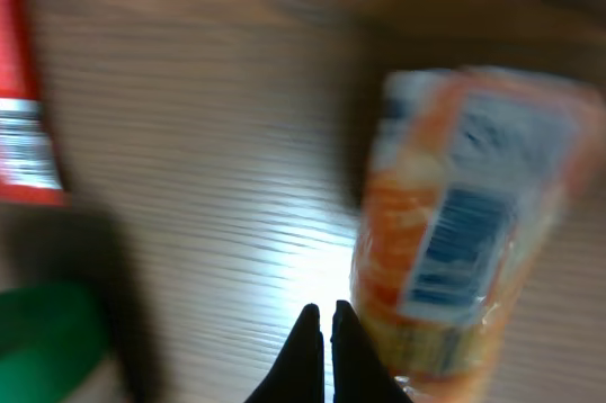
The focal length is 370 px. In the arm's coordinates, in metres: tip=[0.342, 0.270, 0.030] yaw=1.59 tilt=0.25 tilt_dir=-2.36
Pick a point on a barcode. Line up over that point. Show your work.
Barcode: at (17, 144)
Going straight down, the gripper lands at: (339, 271)
Error right in the image ~ -0.114 m
Error up in the image ~ 0.044 m
Image right, in the arm's axes = (cos(yaw), sin(yaw)) = (cos(1.59), sin(1.59)) = (-0.019, 1.000)
Image up, in the arm's axes = (-sin(yaw), cos(yaw)) = (-1.000, -0.019)
Move = error right * image right + error up * image up = -0.114 * (-0.019, 1.000) + 0.044 * (-1.000, -0.019) = (-0.042, -0.115) m
New position = tip + move = (0.342, 0.270) + (-0.042, -0.115) = (0.300, 0.155) m
Distance to move = sqrt((-0.042)**2 + (-0.115)**2) = 0.122 m
Lined up to begin with (within 0.02 m)? 0.122 >= 0.02, so no
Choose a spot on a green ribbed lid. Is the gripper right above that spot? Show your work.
Green ribbed lid: at (35, 332)
Going straight down, the gripper lands at: (339, 271)
Error right in the image ~ -0.094 m
Error up in the image ~ -0.014 m
Image right, in the arm's axes = (cos(yaw), sin(yaw)) = (cos(1.59), sin(1.59)) = (-0.019, 1.000)
Image up, in the arm's axes = (-sin(yaw), cos(yaw)) = (-1.000, -0.019)
Move = error right * image right + error up * image up = -0.094 * (-0.019, 1.000) + (-0.014) * (-1.000, -0.019) = (0.016, -0.094) m
New position = tip + move = (0.342, 0.270) + (0.016, -0.094) = (0.358, 0.176) m
Distance to move = sqrt(0.016**2 + (-0.094)**2) = 0.095 m
Lined up (within 0.02 m)? 0.095 >= 0.02, so no
